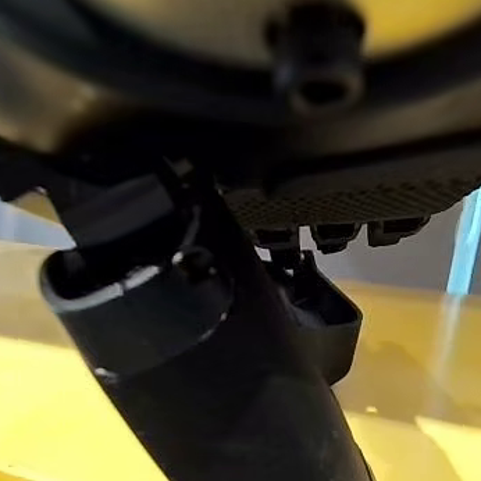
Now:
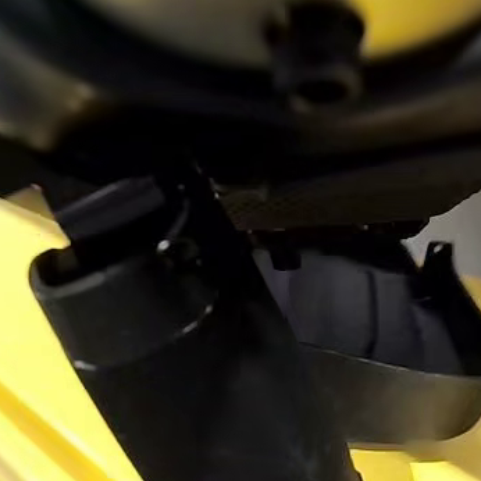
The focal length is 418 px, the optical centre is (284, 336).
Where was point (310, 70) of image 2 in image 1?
on the gripper
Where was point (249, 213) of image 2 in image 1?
on the gripper
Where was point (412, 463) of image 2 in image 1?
hidden
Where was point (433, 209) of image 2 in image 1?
on the gripper
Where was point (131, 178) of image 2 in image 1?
on the gripper
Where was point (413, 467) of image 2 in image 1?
hidden
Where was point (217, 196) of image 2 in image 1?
on the gripper
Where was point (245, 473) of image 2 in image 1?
on the gripper
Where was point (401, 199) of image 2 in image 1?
on the gripper
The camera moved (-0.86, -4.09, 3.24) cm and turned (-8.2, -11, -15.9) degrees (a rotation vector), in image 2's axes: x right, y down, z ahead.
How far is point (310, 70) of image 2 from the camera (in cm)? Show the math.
Match in image 1: it moves with the camera, so can't triangulate
Estimated depth ≈ 4.7 cm
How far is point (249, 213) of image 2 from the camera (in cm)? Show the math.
Match in image 1: it moves with the camera, so can't triangulate
Estimated depth ≈ 6.6 cm
